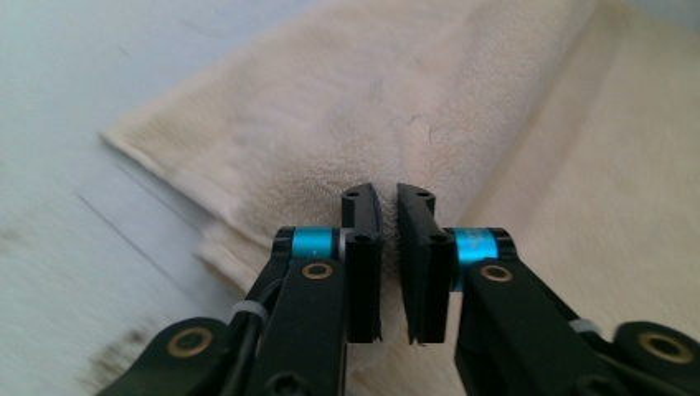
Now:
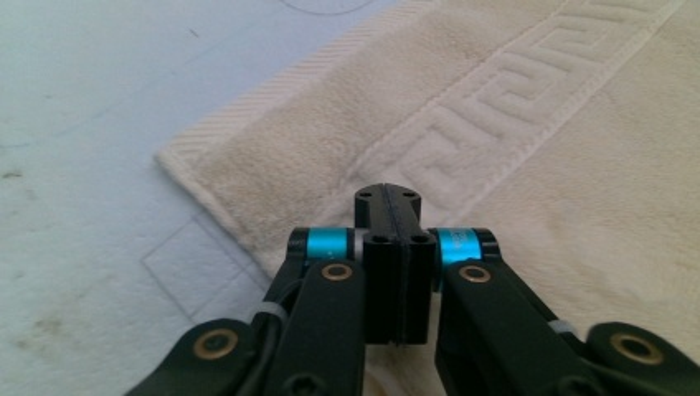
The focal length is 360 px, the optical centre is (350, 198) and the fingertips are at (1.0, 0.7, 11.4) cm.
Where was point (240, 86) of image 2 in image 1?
[159, 84]
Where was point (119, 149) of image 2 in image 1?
[67, 129]
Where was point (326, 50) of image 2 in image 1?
[224, 57]
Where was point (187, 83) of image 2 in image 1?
[118, 85]
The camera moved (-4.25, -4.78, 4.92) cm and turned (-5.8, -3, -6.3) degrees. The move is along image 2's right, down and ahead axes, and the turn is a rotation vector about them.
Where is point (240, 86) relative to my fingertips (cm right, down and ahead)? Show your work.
Same point in image 1: (159, 84)
Lens distortion: small
Corrected for the turn = (159, 84) rotated by (5.8, 3, 6.3) degrees = (191, 26)
Shift in y = 26 - 86 = -60 px
Pixels from centre = 26 - 198 = -172 px
Depth = (focal length * move down - pixels from centre * move ahead) / shift = (360 * (-4.78) - (-172) * 4.92) / (-60) = (-1720.8 - (-846.24)) / (-60) = -874.56 / (-60) = 14.6 cm
Right of the camera = (x - centre x) * depth / focal length = (240 - 350) * 14.6 / 360 = -4.5 cm
Down from the camera = (y - centre y) * depth / focal length = (86 - 198) * 14.6 / 360 = -4.5 cm
Offset = (right, down, depth) - fingertips = (-4.5, -4.5, 14.6) - (1.0, 0.7, 11.4) = (-5.5, -5.2, 3.2) cm
Is that point where the fingertips would close? no
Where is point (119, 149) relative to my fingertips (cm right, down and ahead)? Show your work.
Same point in image 1: (67, 129)
Lens distortion: small
Corrected for the turn = (67, 129) rotated by (5.8, 3, 6.3) degrees = (100, 64)
Shift in y = 64 - 149 = -85 px
Pixels from centre = 64 - 198 = -134 px
Depth = (focal length * move down - pixels from centre * move ahead) / shift = (360 * (-4.78) - (-134) * 4.92) / (-85) = (-1720.8 - (-659.28)) / (-85) = -1061.52 / (-85) = 12.5 cm
Right of the camera = (x - centre x) * depth / focal length = (119 - 350) * 12.5 / 360 = -8.0 cm
Down from the camera = (y - centre y) * depth / focal length = (149 - 198) * 12.5 / 360 = -1.7 cm
Offset = (right, down, depth) - fingertips = (-8.0, -1.7, 12.5) - (1.0, 0.7, 11.4) = (-9.0, -2.4, 1.1) cm
Is that point where the fingertips would close? no
